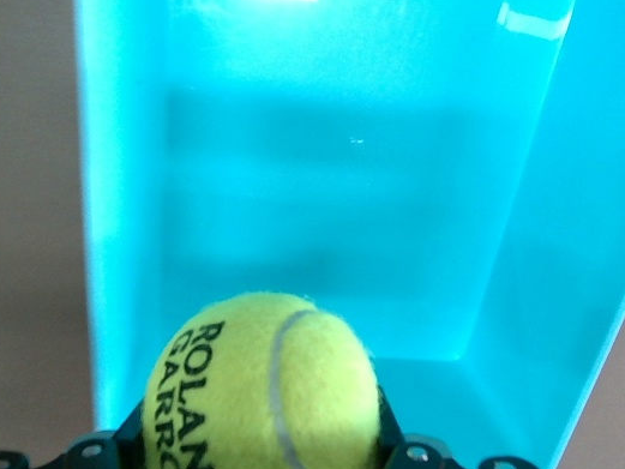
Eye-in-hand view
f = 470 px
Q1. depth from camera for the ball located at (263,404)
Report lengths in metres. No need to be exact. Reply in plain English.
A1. Relative to the camera, the ball located at (263,404) sits at a depth of 0.11 metres.

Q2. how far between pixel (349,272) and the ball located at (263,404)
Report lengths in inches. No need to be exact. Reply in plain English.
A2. The 3D distance between pixel (349,272) and the ball located at (263,404) comes to 8 inches.

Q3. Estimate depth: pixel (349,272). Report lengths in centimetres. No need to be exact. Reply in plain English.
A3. The range from the camera to pixel (349,272) is 31 centimetres.

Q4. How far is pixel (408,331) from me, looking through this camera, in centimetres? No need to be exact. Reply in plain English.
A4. Pixel (408,331) lies at roughly 33 centimetres from the camera.

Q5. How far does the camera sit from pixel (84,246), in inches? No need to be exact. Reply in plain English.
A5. The depth of pixel (84,246) is 11 inches.

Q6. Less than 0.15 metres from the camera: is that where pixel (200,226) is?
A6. No

